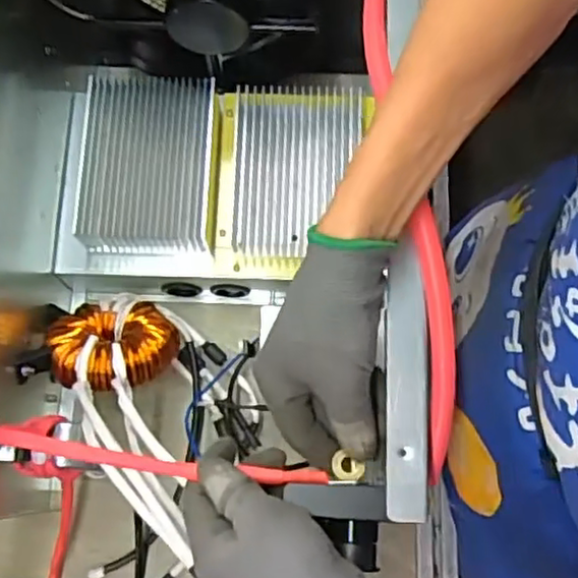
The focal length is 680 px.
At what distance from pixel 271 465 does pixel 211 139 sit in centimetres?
36.1

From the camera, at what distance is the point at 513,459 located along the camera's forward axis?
446 millimetres

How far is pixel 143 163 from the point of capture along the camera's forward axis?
2.134ft

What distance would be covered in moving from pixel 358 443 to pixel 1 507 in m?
0.41

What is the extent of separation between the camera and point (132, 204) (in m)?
0.63

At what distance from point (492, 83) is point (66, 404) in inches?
20.08

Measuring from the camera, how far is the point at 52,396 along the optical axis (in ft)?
2.20

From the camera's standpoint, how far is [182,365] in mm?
687

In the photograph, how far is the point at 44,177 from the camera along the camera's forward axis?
0.66 meters

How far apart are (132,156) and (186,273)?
0.400 ft

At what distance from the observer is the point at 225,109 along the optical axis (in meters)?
0.70

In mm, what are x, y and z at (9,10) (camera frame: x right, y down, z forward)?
(-260, -258, 640)

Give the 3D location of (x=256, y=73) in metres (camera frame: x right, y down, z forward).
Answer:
(-0.037, -0.241, 0.775)

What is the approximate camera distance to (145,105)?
2.175 feet

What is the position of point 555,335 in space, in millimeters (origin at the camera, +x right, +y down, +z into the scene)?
(138, 24, 355)

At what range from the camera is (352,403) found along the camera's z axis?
400 millimetres

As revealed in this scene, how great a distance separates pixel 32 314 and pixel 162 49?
1.094 feet
